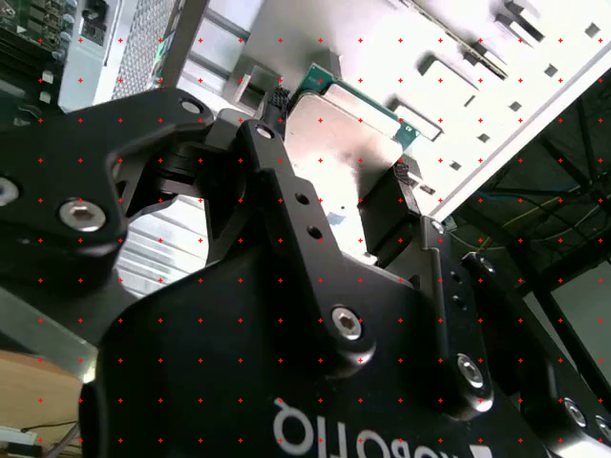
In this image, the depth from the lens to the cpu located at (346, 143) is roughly 14.4 centimeters.
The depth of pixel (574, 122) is 120.3 centimeters.
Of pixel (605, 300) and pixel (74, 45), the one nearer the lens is pixel (74, 45).
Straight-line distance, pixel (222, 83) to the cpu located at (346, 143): 24.4 centimeters.
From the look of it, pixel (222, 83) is 34.7 centimeters from the camera.
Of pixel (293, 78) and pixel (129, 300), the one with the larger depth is pixel (293, 78).
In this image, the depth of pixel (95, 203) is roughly 6.6 centimeters.
